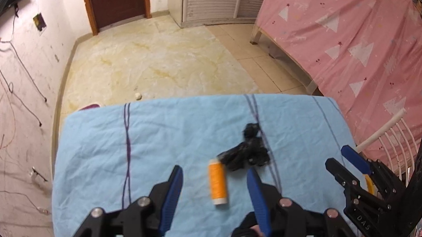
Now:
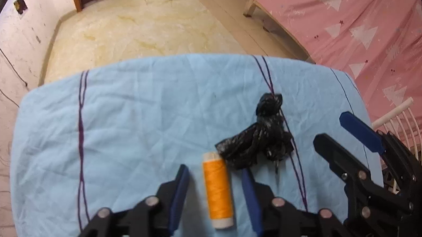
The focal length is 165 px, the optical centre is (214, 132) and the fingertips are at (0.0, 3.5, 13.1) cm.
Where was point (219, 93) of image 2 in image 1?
[220, 123]
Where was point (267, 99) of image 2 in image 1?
[249, 127]
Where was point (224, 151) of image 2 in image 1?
[222, 159]
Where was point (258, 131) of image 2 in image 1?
[242, 147]
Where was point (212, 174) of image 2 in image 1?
[214, 171]
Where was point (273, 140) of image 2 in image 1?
[253, 153]
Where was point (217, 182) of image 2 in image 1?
[216, 176]
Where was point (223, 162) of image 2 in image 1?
[221, 165]
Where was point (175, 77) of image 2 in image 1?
[192, 112]
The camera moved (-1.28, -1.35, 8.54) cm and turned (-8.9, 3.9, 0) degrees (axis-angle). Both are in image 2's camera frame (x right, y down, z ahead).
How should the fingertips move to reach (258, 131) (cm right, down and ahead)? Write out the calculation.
In image 1: (242, 147)
Lens distortion: small
Without the rotation = (242, 147) rotated by (8.9, -3.9, 0) degrees = (230, 121)
Disparity in x = 230 - 258 = -28 px
Pixels from centre = 230 - 214 = 16 px
Depth = (focal length * move right - pixels from centre * move ahead) / disparity = (165 * (-1.28) - 16 * 8.54) / (-28) = (-211.2 - 136.64) / (-28) = -347.84 / (-28) = 12.4 cm
Right of the camera = (x - centre x) * depth / focal length = (258 - 214) * 12.4 / 165 = 3.3 cm
Down from the camera = (y - centre y) * depth / focal length = (131 - 132) * 12.4 / 165 = -0.1 cm
Offset = (right, down, depth) - fingertips = (3.3, -0.1, 12.4) - (0.0, 3.5, 13.1) = (3.3, -3.6, -0.7) cm
Between the fingers? no
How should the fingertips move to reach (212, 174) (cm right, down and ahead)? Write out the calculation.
In image 1: (214, 171)
Lens distortion: small
Without the rotation = (214, 171) rotated by (8.9, -3.9, 0) degrees = (203, 145)
Disparity in y = 145 - 174 = -29 px
Pixels from centre = 145 - 132 = 13 px
Depth = (focal length * move down - pixels from centre * move ahead) / disparity = (165 * (-1.35) - 13 * 8.54) / (-29) = (-222.75 - 111.02) / (-29) = -333.77 / (-29) = 11.5 cm
Right of the camera = (x - centre x) * depth / focal length = (212 - 214) * 11.5 / 165 = -0.1 cm
Down from the camera = (y - centre y) * depth / focal length = (174 - 132) * 11.5 / 165 = 2.9 cm
Offset = (right, down, depth) - fingertips = (-0.1, 2.9, 11.5) - (0.0, 3.5, 13.1) = (-0.1, -0.6, -1.6) cm
Between the fingers? yes
